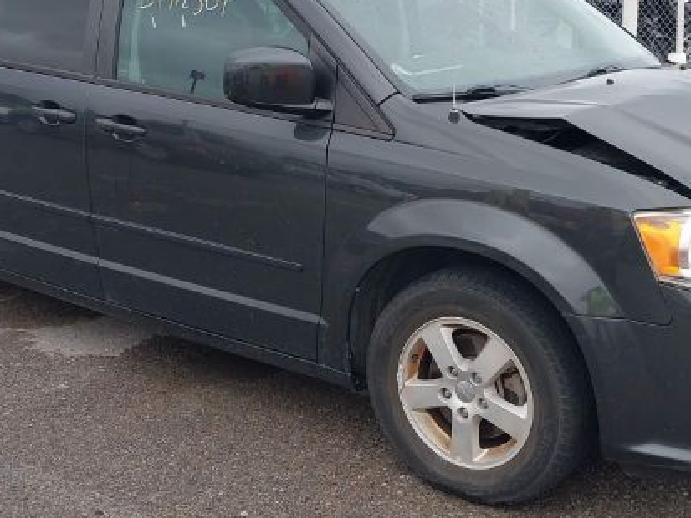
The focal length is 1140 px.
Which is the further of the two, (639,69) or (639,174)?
(639,69)

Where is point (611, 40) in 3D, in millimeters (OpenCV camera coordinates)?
(1050, -862, 4449)

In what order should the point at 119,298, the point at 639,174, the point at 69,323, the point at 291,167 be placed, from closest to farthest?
1. the point at 639,174
2. the point at 291,167
3. the point at 119,298
4. the point at 69,323

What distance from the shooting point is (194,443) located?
395 cm

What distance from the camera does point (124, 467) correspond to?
379 cm

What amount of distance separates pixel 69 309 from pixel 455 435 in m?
2.62

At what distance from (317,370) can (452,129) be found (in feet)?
3.18

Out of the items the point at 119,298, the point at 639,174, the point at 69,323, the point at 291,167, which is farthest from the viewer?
the point at 69,323

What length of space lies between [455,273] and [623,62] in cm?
137

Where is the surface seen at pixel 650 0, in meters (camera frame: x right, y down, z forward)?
(3.81, -3.24, 14.09)

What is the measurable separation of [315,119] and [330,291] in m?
0.55

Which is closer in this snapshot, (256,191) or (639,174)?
(639,174)

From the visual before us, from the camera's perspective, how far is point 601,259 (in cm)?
305

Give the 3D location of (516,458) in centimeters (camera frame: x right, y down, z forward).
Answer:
(50, 58, 332)

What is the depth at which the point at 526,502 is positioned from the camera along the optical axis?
3.41 meters

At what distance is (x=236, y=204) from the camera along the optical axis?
3.84 m

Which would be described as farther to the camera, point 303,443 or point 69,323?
point 69,323

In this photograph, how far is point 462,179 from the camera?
3303mm

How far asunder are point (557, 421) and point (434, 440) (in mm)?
475

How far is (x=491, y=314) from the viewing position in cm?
325

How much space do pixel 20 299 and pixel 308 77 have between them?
266 cm

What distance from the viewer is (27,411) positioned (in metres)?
4.25

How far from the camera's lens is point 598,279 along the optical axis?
3061 millimetres
